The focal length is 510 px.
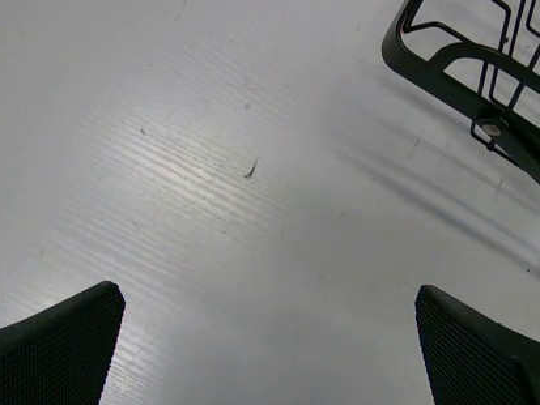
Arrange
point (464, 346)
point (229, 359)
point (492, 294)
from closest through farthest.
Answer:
1. point (464, 346)
2. point (229, 359)
3. point (492, 294)

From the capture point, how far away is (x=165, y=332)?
0.306 m

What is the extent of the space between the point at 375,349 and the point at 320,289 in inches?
2.06

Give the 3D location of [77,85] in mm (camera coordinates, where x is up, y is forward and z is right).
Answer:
(70, 316, -116)

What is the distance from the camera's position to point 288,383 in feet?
1.018

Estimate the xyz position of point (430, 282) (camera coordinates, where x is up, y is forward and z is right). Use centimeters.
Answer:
(-5.2, 32.6, 10.4)

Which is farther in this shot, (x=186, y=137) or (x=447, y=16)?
(x=447, y=16)

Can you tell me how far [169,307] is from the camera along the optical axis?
0.308m

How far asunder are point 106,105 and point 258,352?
17.7 cm

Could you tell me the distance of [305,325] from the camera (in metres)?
0.315

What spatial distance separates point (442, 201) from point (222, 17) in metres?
0.184

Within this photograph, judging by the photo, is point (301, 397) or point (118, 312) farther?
point (301, 397)

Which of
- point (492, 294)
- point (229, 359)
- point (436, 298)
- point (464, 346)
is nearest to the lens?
point (464, 346)

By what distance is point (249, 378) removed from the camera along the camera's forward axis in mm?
308

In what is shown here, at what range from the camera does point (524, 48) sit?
34.7cm

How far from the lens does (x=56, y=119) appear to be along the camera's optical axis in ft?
1.025

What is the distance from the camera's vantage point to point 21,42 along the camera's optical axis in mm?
315

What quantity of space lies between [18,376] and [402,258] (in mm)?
265

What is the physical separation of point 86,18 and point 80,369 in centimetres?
25.8

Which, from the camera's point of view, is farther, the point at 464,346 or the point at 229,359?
the point at 229,359

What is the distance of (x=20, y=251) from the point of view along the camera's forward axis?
0.992 ft

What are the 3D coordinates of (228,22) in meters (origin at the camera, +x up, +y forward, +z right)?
(0.113, 0.330, -0.026)

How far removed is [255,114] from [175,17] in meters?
0.078
